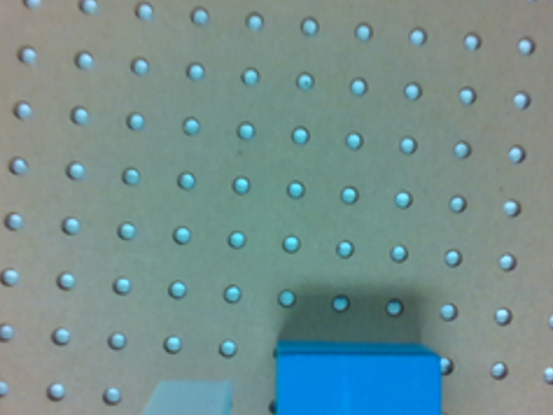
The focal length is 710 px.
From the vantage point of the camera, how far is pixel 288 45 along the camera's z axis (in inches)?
13.10

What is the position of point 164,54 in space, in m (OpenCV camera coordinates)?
(-0.051, -0.070, 0.330)

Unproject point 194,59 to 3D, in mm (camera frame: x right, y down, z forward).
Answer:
(-38, -68, 330)

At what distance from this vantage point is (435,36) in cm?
33.7

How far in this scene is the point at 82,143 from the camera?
327 millimetres

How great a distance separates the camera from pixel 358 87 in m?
0.336

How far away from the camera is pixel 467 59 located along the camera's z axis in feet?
1.108

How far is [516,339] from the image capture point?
33.8 centimetres

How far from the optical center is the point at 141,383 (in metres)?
0.328

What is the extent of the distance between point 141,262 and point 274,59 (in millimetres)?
112

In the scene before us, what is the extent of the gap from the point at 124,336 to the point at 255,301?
62mm

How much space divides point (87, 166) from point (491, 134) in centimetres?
18.8

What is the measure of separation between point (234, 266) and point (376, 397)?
0.086 metres

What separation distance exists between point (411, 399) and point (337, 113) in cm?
13.2

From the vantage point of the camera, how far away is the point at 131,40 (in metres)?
0.329

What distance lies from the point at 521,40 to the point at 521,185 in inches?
2.66

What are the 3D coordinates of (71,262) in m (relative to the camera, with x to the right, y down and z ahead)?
(-0.094, 0.025, 0.326)

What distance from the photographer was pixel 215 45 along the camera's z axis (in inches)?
13.03
